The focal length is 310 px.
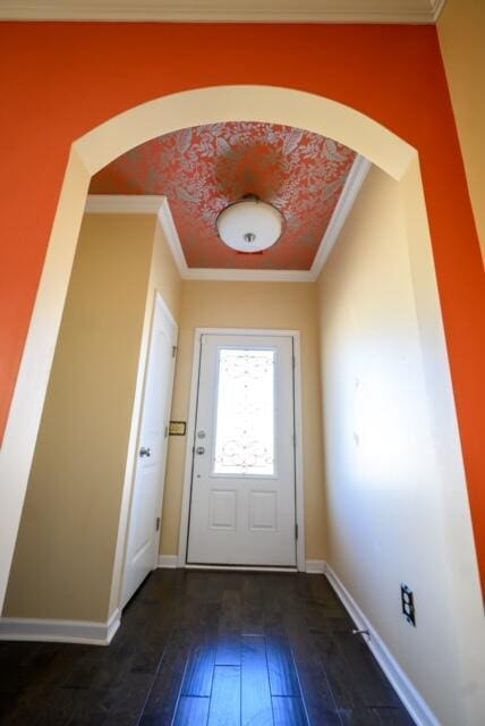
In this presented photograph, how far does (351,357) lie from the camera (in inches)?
79.4

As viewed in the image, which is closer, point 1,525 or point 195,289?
point 1,525

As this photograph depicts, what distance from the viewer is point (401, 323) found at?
1.37 m

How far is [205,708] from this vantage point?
119cm

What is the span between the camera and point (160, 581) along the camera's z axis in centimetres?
226

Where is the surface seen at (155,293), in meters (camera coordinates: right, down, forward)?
(-0.62, -0.50, 2.20)

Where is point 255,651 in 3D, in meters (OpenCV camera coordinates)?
(0.06, 1.44, 1.53)

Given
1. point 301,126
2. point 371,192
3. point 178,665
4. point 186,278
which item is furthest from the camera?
point 186,278

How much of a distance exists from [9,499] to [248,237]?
1.97m

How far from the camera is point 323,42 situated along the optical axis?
1133 mm

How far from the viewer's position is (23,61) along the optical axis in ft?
3.66

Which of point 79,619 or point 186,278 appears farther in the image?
point 186,278

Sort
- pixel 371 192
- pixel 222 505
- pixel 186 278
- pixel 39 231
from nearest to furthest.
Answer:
pixel 39 231, pixel 371 192, pixel 222 505, pixel 186 278

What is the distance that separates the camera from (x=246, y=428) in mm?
2785

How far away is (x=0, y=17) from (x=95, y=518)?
2.25 m

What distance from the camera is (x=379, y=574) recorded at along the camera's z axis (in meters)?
1.55

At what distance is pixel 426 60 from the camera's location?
109cm

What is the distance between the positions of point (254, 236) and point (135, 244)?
82cm

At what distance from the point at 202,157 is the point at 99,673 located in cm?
266

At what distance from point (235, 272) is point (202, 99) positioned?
6.51 ft

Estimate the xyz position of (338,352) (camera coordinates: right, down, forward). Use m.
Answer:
(0.73, -0.08, 2.32)

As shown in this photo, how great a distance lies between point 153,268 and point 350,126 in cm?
145

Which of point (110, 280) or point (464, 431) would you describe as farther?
point (110, 280)
